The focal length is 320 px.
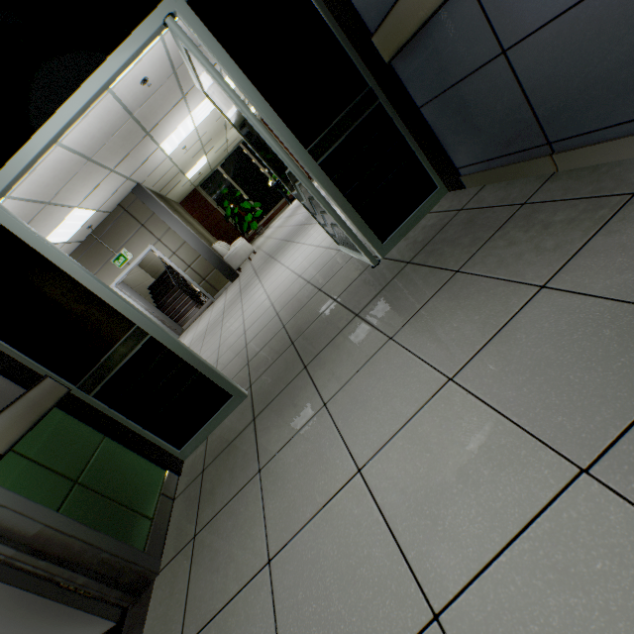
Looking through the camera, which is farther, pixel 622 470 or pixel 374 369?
pixel 374 369

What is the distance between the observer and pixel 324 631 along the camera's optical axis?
0.92 meters

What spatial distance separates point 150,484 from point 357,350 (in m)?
1.68

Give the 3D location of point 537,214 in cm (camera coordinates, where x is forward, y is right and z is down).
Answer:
(154, 107, -50)

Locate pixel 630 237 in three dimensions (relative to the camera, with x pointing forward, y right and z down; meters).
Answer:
(1.10, 1.09, -0.28)

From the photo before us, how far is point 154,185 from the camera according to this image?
8992mm

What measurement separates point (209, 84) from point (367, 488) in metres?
2.77

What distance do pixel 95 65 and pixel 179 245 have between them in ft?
23.1

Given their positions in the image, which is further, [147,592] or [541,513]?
[147,592]

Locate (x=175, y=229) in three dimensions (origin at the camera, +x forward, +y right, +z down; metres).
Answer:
(8.28, -3.69, -2.29)

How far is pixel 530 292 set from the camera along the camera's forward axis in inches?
48.8

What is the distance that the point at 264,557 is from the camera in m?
1.27

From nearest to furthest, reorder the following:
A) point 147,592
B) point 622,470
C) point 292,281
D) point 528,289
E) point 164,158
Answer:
1. point 622,470
2. point 528,289
3. point 147,592
4. point 292,281
5. point 164,158

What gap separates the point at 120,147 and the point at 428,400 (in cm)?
686

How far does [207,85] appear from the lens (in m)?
2.41

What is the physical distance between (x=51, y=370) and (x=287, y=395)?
1.63 m

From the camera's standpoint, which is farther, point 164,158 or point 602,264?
point 164,158

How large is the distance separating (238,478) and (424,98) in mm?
2559

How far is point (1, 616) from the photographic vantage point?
61.3 inches

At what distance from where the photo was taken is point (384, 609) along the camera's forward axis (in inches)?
33.5

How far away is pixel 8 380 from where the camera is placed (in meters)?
1.94

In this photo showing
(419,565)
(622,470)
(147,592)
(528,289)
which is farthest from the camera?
(147,592)

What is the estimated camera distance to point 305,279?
372cm
